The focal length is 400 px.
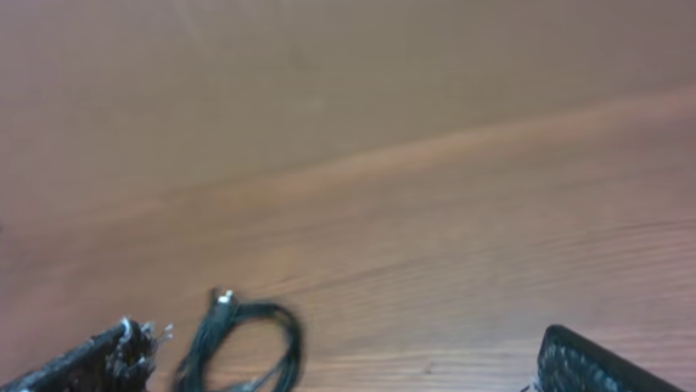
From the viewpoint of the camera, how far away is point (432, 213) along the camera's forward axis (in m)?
0.533

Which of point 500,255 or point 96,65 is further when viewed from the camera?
point 96,65

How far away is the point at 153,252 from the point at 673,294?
0.698m

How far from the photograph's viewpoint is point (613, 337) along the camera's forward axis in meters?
0.350

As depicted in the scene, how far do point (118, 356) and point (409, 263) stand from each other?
0.424 metres

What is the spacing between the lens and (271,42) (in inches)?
23.05

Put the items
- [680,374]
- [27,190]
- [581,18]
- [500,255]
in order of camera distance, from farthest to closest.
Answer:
[27,190]
[581,18]
[500,255]
[680,374]

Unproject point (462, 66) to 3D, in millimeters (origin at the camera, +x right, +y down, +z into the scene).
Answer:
(172, -193, 587)

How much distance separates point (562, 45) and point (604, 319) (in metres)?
0.388

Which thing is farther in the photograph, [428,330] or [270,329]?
[270,329]

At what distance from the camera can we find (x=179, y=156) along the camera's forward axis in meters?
0.736

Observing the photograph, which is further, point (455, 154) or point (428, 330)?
point (455, 154)

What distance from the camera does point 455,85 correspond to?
1.994 feet

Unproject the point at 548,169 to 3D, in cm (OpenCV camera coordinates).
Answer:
(26.9, -3.5, 52.6)

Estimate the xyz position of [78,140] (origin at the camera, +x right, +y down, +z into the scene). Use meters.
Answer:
(-0.501, -0.103, 0.730)

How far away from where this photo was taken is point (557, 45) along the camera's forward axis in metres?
0.558

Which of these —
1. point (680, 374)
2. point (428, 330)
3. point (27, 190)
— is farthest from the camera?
point (27, 190)

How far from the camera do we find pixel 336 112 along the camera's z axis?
0.653m

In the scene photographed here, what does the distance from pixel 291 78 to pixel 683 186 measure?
532mm

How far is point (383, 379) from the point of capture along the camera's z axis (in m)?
0.387

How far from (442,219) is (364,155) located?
215 millimetres

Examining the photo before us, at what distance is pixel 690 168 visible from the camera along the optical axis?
1.502 feet

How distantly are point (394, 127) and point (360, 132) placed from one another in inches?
2.29
